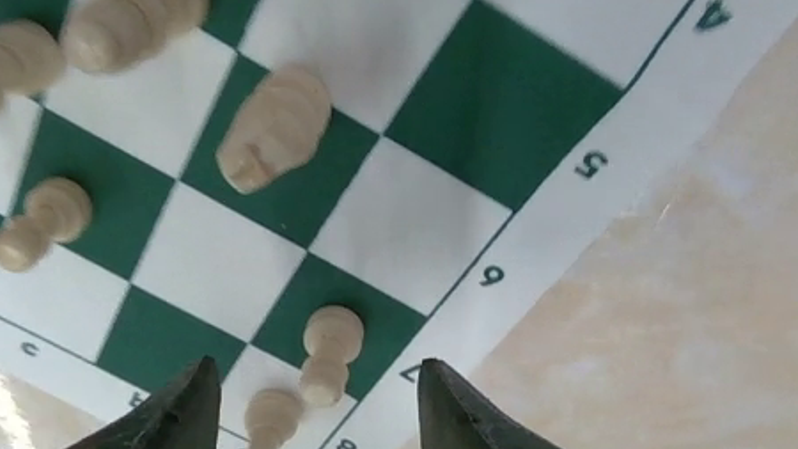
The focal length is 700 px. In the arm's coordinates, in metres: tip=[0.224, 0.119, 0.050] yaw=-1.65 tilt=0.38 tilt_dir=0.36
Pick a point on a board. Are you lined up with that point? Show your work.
Board: at (550, 80)
Where the gripper would land: (346, 281)
Error right in the picture ≈ 0.044 m
Error up in the picture ≈ 0.055 m
Picture right, in the arm's axes = (cos(yaw), sin(yaw)) = (cos(-1.65), sin(-1.65)) = (-0.079, -0.997)
Picture up, in the arm's axes = (-sin(yaw), cos(yaw)) = (0.997, -0.079)
Move = error right × picture right + error up × picture up = 0.044 × (-0.079, -0.997) + 0.055 × (0.997, -0.079) = (0.051, -0.048) m
Goal = tip + move = (0.224, 0.119) + (0.051, -0.048) = (0.275, 0.071) m
Distance to move = √(0.051² + (-0.048)²) = 0.070 m
Lined up (within 0.02 m)? 0.070 ≥ 0.02, so no
